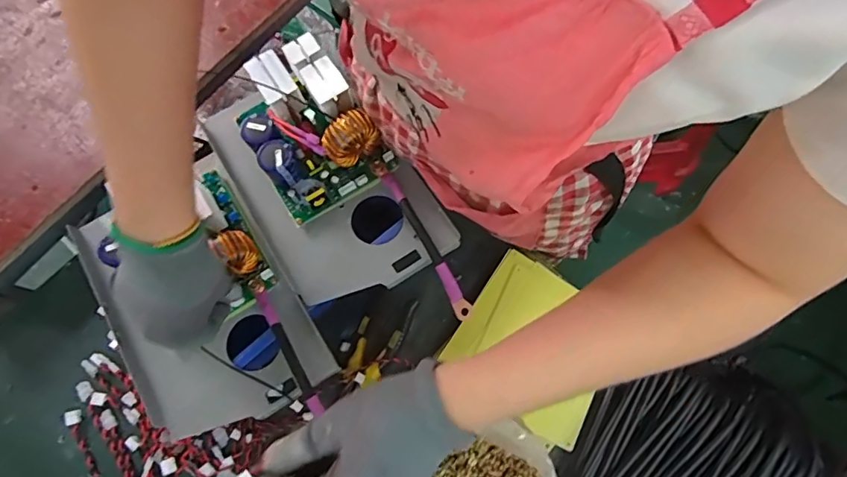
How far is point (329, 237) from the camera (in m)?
0.47
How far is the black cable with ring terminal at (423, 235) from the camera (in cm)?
50.8
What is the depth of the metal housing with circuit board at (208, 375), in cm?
48.0
